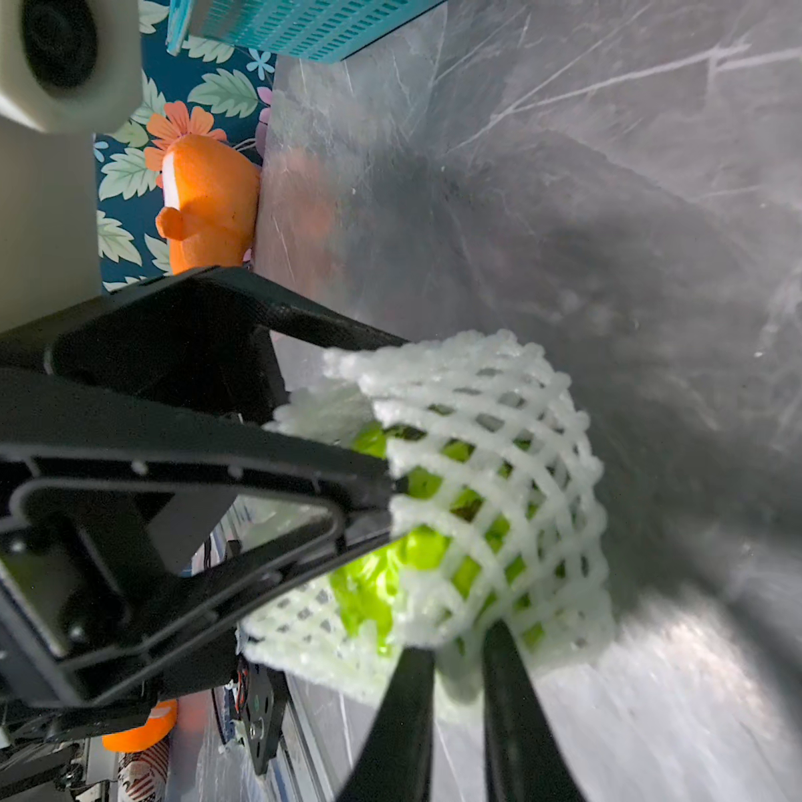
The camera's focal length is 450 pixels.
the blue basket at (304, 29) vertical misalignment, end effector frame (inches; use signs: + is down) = -5.8
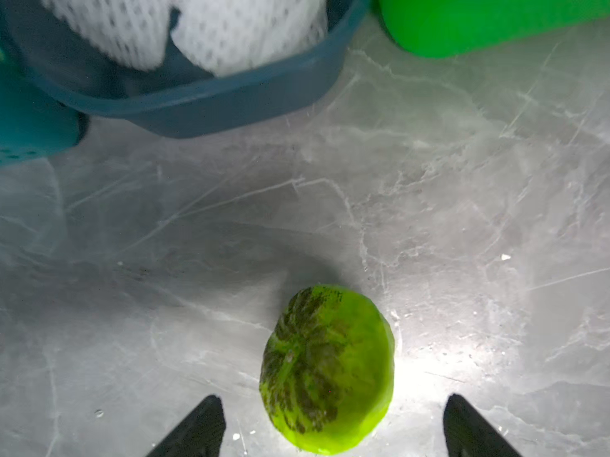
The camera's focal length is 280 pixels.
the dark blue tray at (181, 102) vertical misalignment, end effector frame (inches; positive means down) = -3.4
